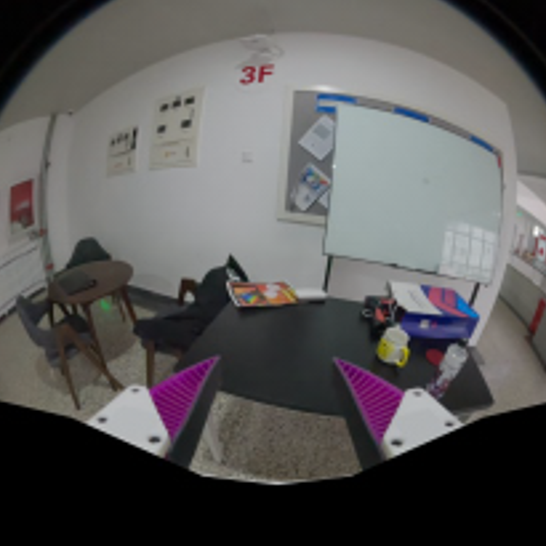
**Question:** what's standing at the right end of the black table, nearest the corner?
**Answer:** It's a clear plastic bottle.

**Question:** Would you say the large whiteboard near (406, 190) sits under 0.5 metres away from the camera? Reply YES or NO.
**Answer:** NO

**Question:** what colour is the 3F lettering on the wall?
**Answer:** red

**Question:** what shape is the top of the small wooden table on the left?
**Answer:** The tabletop is round.

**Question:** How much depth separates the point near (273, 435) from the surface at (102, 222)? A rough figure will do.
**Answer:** 1.1 metres

